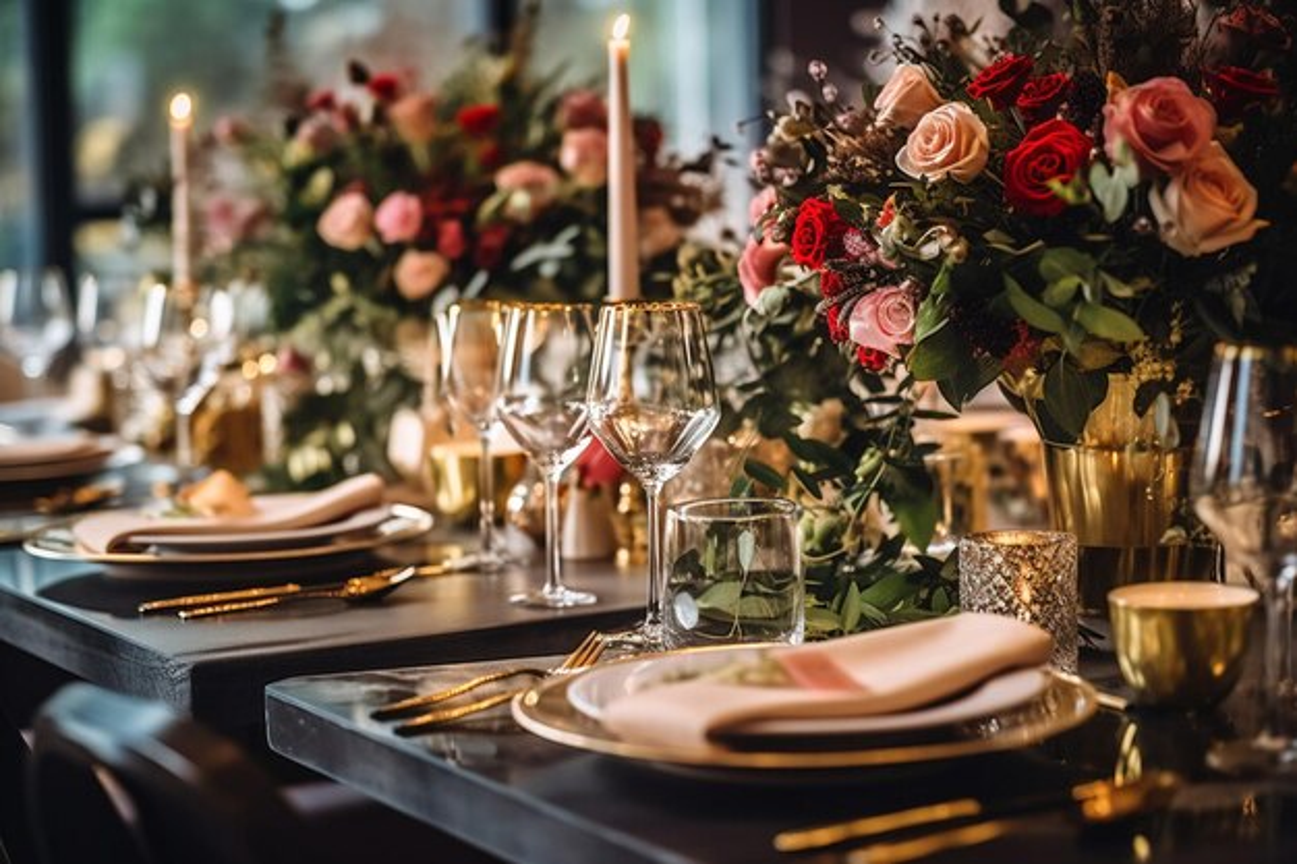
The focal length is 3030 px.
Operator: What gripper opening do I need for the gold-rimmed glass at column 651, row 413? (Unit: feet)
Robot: 0.3 feet
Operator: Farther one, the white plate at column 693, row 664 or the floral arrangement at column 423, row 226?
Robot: the floral arrangement
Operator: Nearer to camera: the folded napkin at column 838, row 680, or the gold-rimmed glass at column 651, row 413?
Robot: the folded napkin
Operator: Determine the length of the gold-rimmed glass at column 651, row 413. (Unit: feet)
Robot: 0.7 feet
